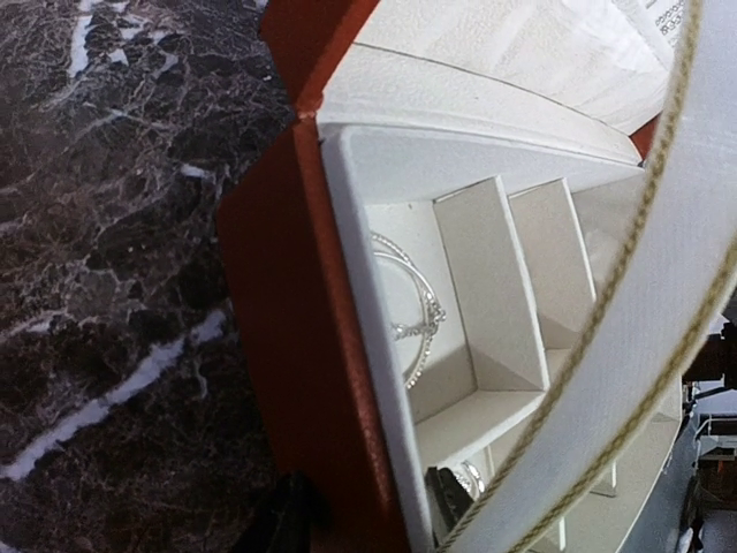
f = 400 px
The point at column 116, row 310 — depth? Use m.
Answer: Its depth is about 0.091 m.
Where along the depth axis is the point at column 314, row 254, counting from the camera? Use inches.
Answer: Maybe 2.6 in.
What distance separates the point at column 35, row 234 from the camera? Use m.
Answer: 0.080 m or so.
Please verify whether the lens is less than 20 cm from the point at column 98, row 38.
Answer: yes
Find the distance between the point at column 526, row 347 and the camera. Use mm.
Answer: 130 mm.
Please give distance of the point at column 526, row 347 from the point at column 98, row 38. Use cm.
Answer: Just about 18.0 cm.
